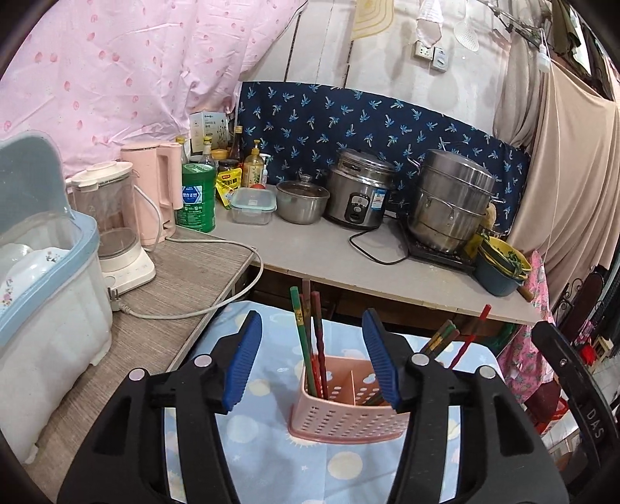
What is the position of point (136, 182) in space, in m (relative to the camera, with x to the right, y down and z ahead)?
(-0.368, -0.146, 0.391)

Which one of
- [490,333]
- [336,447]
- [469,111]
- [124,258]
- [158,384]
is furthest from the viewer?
[469,111]

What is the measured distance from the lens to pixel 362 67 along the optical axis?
0.849 m

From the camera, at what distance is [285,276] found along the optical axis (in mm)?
603

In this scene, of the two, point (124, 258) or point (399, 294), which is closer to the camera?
point (124, 258)

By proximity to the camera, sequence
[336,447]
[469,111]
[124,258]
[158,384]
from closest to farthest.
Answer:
[158,384] → [336,447] → [124,258] → [469,111]

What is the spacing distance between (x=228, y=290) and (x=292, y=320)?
0.145 metres

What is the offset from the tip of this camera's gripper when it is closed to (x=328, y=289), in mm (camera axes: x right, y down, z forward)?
(46, 61, 465)

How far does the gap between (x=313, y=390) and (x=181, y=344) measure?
21.0cm

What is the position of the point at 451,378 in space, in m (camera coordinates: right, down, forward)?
(0.050, 0.045, 0.065)

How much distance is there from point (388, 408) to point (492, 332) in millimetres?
844

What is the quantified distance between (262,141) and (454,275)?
995mm

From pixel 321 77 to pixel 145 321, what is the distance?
1.149m

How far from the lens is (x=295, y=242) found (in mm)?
693

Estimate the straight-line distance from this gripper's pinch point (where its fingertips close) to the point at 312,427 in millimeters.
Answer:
224

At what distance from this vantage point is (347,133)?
0.928 metres

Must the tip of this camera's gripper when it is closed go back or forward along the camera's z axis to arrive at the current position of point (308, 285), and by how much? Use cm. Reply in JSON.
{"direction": "forward", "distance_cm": 9.8}

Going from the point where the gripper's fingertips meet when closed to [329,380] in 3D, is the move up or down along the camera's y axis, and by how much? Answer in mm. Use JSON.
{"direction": "down", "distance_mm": 131}

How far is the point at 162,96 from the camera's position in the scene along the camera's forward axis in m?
0.484

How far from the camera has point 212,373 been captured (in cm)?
7.1

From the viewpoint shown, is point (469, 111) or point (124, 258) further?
point (469, 111)

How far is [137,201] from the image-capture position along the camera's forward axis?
15.73 inches

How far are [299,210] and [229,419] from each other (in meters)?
0.645

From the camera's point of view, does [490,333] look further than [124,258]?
Yes

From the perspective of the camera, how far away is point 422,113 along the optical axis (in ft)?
2.670

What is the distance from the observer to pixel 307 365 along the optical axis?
235 millimetres

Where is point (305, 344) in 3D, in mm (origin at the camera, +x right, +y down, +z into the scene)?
(-6, 93, 227)
